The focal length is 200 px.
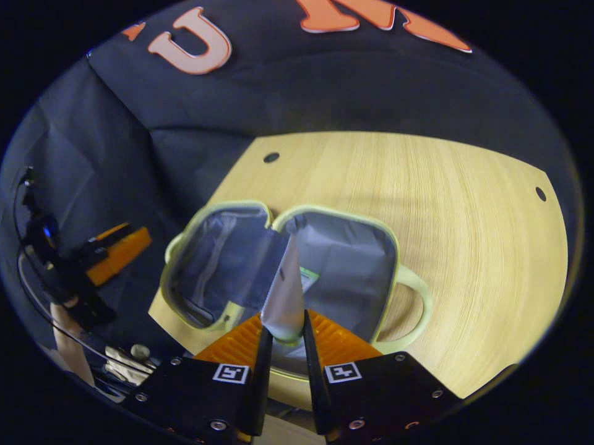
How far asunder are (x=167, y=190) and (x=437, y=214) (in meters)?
1.04

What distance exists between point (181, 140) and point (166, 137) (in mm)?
71

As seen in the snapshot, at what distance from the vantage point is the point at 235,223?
502 mm

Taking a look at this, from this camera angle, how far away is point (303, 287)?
0.32m

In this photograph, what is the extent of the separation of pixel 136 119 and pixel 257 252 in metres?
0.73

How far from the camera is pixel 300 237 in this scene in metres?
0.39

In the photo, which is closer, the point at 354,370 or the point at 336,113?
the point at 354,370

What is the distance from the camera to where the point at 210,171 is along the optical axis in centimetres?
83.4

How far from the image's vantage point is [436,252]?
11.64 inches

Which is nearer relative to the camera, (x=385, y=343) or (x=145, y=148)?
(x=385, y=343)

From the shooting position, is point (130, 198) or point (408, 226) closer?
point (408, 226)

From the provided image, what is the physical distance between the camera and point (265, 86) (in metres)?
0.42

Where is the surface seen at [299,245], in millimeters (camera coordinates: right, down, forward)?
(6, 50, 378)

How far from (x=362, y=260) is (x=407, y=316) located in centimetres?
13.8

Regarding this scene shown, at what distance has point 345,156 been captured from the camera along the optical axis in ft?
1.68

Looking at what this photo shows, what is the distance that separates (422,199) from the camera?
364 mm

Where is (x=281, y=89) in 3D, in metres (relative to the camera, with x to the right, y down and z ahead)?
(-0.032, -0.409, 0.425)
